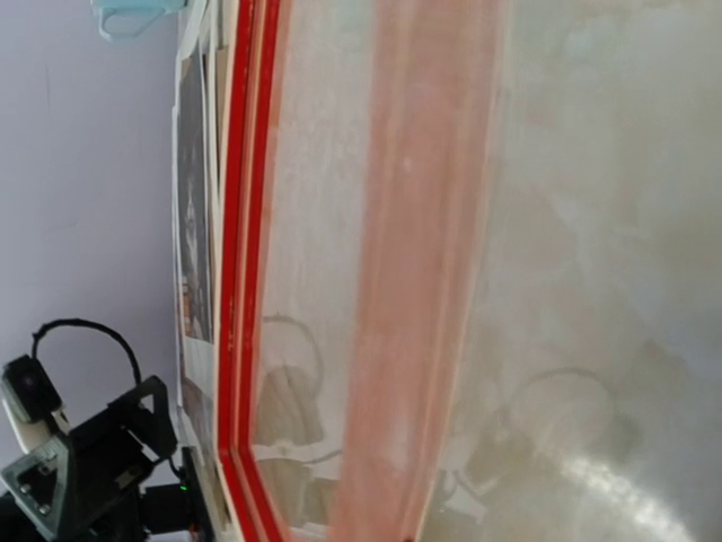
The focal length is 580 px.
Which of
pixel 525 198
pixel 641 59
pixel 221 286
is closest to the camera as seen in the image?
pixel 641 59

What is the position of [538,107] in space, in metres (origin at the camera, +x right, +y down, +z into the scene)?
(0.037, -0.033, 0.110)

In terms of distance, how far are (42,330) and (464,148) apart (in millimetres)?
797

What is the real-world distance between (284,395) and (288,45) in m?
0.174

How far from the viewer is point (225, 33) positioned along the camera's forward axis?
40.1cm

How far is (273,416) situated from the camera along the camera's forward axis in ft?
1.030

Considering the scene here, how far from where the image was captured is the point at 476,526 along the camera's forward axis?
0.136m

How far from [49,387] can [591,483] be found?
0.461m

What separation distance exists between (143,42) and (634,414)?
79.3 cm

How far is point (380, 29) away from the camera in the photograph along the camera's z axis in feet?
0.566

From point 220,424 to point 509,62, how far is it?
32.5 centimetres

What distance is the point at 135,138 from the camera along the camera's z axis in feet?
2.480

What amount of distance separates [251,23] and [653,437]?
0.270m

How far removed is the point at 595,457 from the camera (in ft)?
0.325

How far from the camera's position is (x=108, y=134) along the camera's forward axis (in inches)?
29.20

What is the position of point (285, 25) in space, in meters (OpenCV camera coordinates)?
(-0.034, -0.120, 0.266)

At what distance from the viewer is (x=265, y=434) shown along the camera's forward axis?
33.4 centimetres

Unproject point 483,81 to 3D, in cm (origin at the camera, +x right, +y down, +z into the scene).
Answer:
(2.9, -4.3, 12.6)

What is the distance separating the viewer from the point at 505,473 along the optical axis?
0.125 m

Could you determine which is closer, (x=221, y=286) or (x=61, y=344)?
(x=221, y=286)

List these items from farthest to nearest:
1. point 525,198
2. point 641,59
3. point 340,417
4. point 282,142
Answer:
point 282,142
point 340,417
point 525,198
point 641,59

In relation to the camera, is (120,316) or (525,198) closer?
(525,198)

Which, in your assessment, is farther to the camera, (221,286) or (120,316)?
(120,316)
